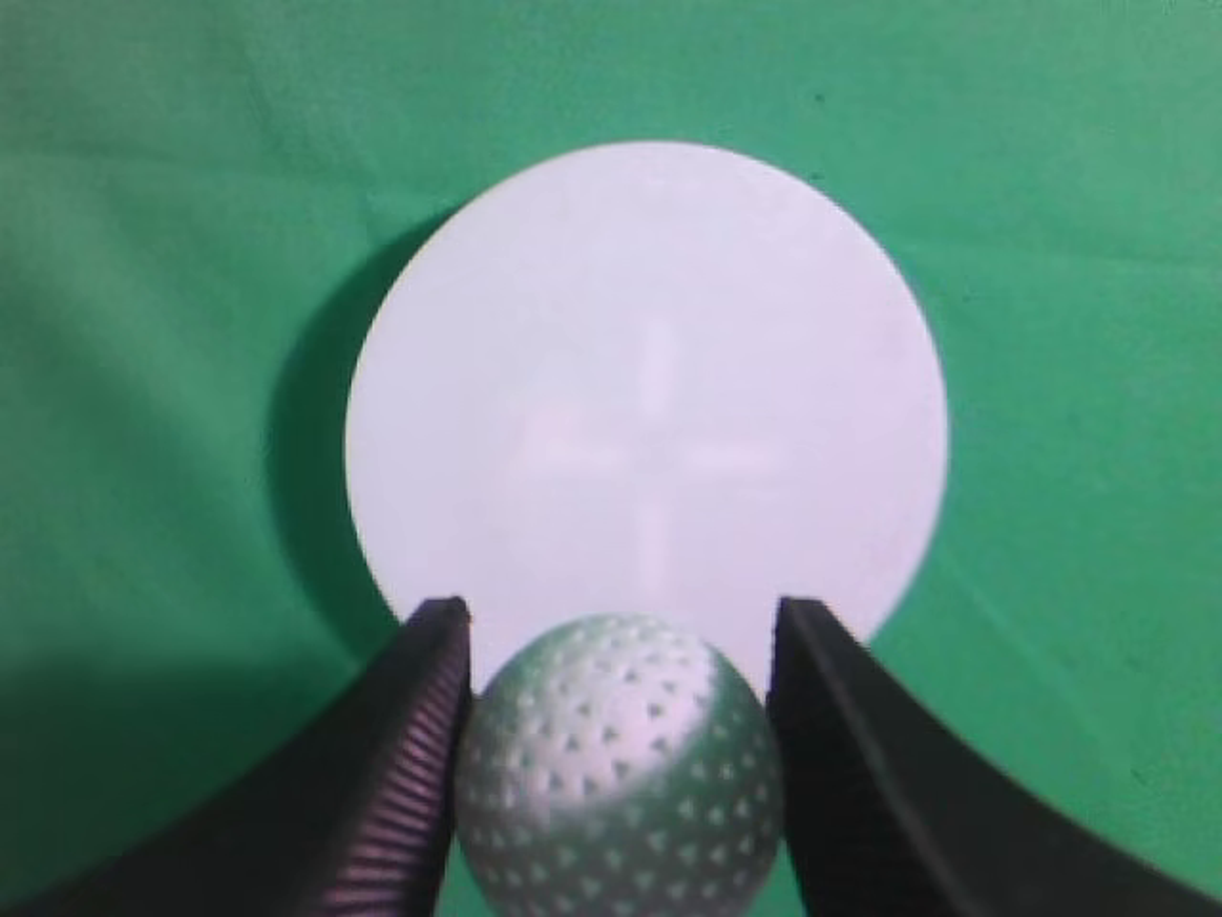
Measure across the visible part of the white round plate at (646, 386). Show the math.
Real size ≈ 12.1 cm
Edge pixels: (348, 414), (946, 418)
Size in the image = √((946 − 348)² + (418 − 414)²) = 598 px
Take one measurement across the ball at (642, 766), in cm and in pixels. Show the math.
Real size ≈ 3.5 cm
Edge pixels: (459, 766), (778, 766)
Size in the image = 778 − 459 = 319 px
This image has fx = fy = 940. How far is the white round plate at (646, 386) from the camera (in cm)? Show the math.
Depth = focal length × real size ÷ size in the image = 940 × 12.1 ÷ 598 = 19.0 cm
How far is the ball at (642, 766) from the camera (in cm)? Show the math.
Depth = focal length × real size ÷ size in the image = 940 × 3.5 ÷ 319 = 10.3 cm
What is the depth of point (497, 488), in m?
0.191
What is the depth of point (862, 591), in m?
0.197
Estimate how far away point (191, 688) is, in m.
0.209
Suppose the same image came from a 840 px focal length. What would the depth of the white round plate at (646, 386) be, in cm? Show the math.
Depth = focal length × real size ÷ size in the image = 840 × 12.1 ÷ 598 = 17.0 cm
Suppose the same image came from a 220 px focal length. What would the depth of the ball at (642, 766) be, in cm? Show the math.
Depth = focal length × real size ÷ size in the image = 220 × 3.5 ÷ 319 = 2.4 cm
